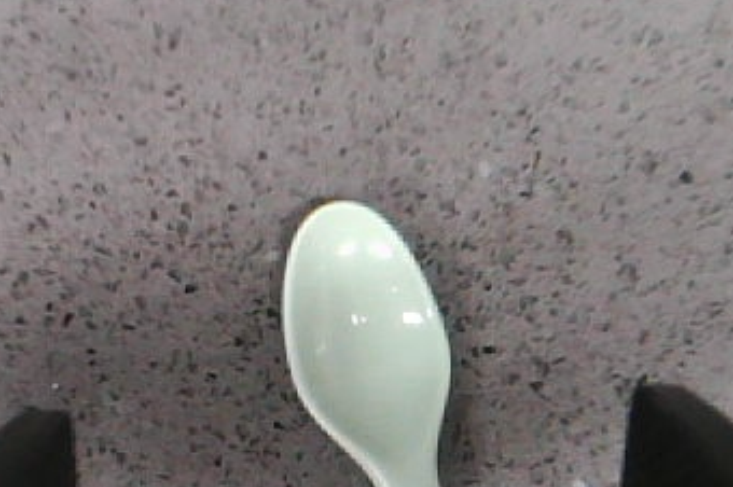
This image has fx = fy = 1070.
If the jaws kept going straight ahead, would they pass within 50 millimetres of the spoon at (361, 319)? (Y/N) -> Y
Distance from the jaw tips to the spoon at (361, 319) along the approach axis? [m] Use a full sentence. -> The forward distance from the fingertips along the approach axis to the spoon at (361, 319) is 0.096 metres.
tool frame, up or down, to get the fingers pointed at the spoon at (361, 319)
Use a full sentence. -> In gripper coordinates, pointing straight at the spoon at (361, 319) requires the gripper to move down.
